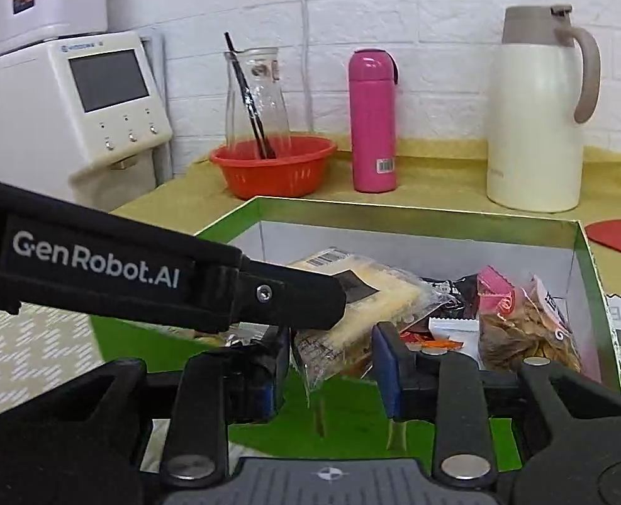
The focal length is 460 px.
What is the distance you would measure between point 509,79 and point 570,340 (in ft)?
1.406

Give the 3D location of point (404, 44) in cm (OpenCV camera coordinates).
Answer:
(13.8, -30.8, 64.1)

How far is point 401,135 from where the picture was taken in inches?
27.61

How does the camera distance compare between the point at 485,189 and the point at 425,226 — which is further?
the point at 485,189

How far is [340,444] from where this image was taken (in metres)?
0.207

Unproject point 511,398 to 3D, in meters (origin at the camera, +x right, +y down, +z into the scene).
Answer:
(0.041, 0.031, 0.088)

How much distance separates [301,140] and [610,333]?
1.990 ft

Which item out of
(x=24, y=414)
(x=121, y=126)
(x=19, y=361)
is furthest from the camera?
(x=121, y=126)

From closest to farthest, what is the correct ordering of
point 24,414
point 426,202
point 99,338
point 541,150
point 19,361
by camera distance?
point 24,414
point 99,338
point 19,361
point 541,150
point 426,202

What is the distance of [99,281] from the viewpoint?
0.080 metres

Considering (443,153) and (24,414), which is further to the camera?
(443,153)

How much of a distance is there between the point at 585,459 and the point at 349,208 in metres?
0.343

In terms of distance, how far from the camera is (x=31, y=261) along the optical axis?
0.072m

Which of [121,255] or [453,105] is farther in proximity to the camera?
[453,105]

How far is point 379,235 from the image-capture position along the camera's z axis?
1.264ft

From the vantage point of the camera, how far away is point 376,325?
0.136 m

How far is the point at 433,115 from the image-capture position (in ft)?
2.192

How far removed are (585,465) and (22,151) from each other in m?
0.895

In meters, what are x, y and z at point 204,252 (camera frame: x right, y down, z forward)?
(-0.021, 0.000, 0.092)

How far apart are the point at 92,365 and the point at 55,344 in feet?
0.174

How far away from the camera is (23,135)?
70.3 centimetres

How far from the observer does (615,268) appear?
383mm

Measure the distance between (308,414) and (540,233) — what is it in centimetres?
23.3
